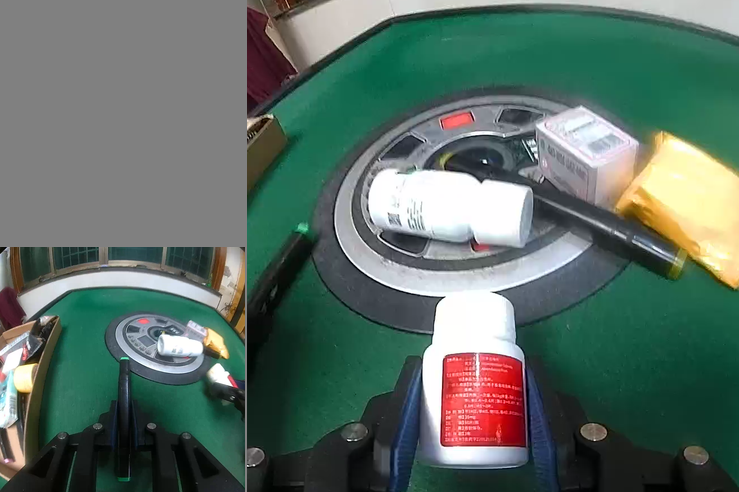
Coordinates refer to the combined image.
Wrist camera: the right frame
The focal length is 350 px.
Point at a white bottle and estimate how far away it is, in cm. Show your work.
Position in the image: (449, 208)
Opposite edges: (446, 243), (453, 171)
Size in the image = sqrt((453 - 446)**2 + (243 - 171)**2) = 72 px
Physical size ~ 3.5 cm
Depth = focal length * physical size / size in the image = 350 * 3.5 / 72 = 17.0 cm
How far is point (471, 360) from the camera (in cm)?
10.0
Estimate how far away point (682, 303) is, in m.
0.138
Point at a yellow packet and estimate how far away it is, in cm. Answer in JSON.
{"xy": [703, 208], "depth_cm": 13.7}
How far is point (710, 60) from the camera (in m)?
0.265
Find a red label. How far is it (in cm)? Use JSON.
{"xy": [481, 389], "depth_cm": 9.6}
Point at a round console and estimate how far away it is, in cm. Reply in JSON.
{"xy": [399, 270], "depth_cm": 18.2}
